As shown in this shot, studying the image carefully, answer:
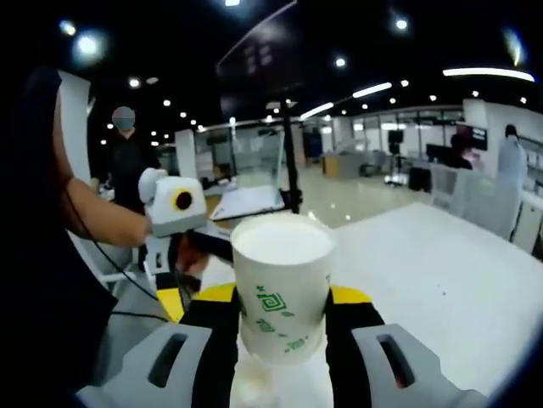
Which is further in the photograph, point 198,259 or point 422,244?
point 422,244

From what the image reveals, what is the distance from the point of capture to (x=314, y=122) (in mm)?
5506

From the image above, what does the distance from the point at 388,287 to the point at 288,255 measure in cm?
44.9

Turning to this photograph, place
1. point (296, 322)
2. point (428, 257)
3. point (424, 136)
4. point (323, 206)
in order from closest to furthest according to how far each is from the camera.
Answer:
point (296, 322), point (428, 257), point (323, 206), point (424, 136)

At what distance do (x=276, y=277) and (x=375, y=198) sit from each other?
3.979 meters

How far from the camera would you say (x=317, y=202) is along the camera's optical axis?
3.677 m

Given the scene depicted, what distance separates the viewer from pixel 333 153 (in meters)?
5.365

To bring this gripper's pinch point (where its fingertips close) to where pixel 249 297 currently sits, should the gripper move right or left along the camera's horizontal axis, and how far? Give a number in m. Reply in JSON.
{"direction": "left", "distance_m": 0.026}

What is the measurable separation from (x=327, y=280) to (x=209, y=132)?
6.841m

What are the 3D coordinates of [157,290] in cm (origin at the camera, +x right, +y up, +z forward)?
(-10.4, -7.1, 11.4)

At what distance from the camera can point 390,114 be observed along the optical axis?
4350 millimetres

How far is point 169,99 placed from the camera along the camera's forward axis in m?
3.044

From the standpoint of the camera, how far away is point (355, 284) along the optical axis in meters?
0.415

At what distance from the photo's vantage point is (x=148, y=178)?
16.9 cm

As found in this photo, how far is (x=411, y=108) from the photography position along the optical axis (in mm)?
3749

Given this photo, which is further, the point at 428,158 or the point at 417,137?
the point at 417,137

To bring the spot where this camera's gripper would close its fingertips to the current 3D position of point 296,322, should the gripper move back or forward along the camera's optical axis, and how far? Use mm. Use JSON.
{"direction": "back", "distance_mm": 49}

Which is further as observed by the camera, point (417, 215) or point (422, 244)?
point (417, 215)

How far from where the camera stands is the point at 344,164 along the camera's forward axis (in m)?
4.949

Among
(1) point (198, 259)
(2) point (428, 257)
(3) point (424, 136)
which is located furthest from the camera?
(3) point (424, 136)

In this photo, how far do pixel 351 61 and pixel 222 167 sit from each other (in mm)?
5326

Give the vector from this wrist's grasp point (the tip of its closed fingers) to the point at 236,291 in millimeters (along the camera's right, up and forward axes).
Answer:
(-36, 7, -37)

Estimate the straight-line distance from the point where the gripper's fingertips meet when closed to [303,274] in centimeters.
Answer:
6.1

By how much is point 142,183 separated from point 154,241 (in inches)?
2.76

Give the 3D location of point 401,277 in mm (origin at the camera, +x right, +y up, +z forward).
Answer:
(341, -198, 390)

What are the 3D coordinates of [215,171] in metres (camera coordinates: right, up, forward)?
(-2.347, 1.301, 6.204)

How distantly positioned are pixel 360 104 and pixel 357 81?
1.591m
